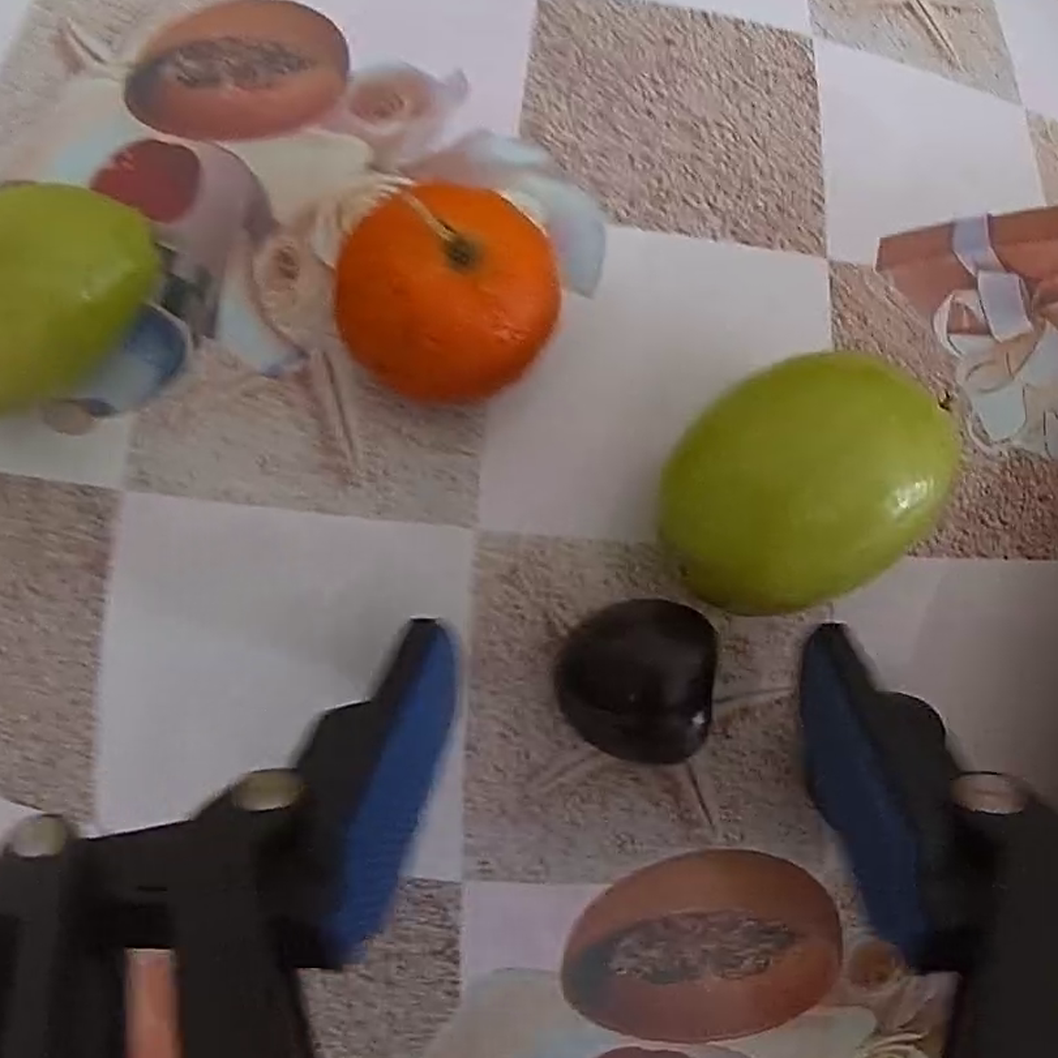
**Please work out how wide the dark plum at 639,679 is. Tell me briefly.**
A gripper closing on the dark plum at 639,679 needs an opening of about 0.025 m.

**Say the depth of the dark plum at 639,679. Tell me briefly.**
In camera coordinates, the dark plum at 639,679 has a depth of 0.116 m.

